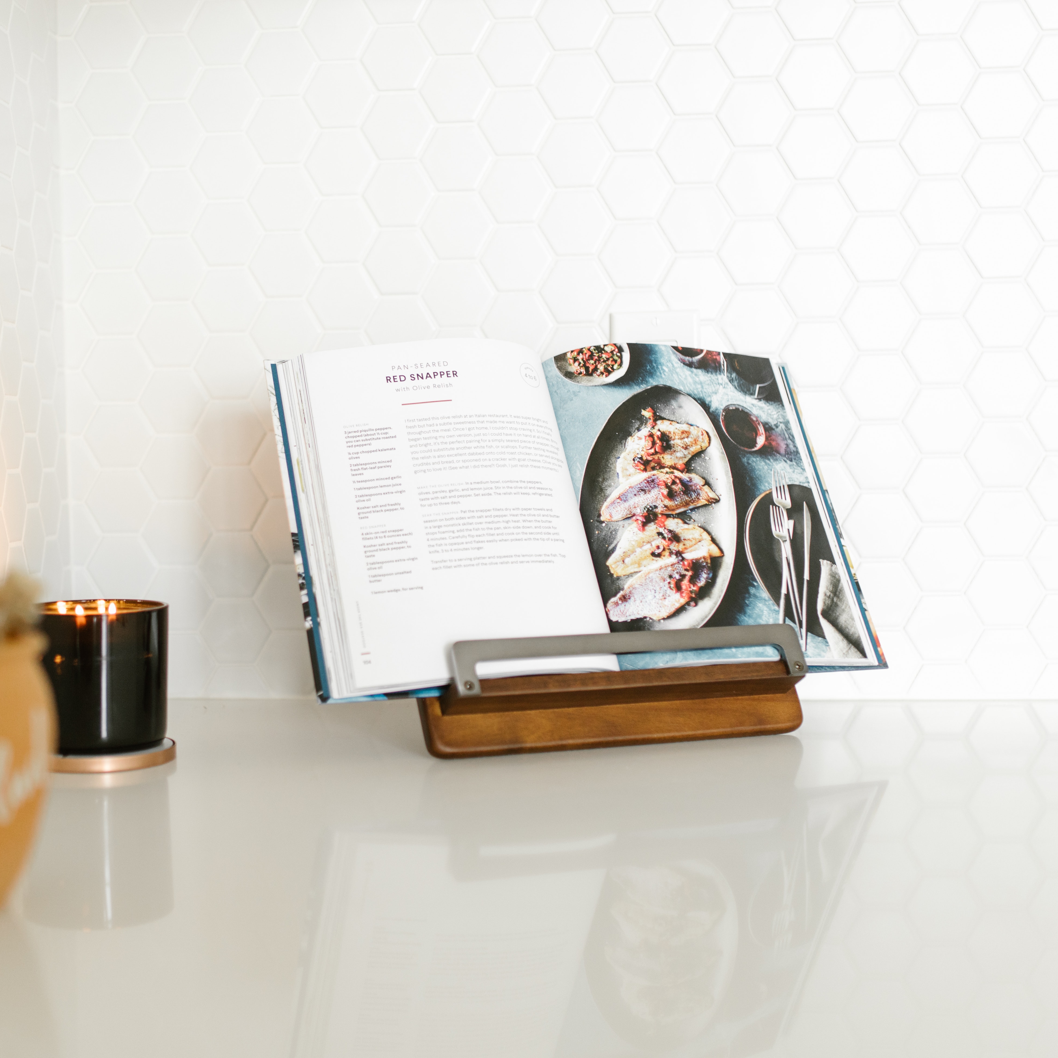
Query: How broad is the black candle jar located at x=107, y=673? Roughly is fine.
Result: 8 cm
Query: Set the gripper width for the cookbook page located at x=442, y=507: how wide is it? Roughly is fine.
Result: 18 cm
Query: I need the length of the open cookbook. Roughly is fine.
Result: 40 cm
Query: real length of the wooden cookbook stand? Roughly is fine.
Result: 27 cm
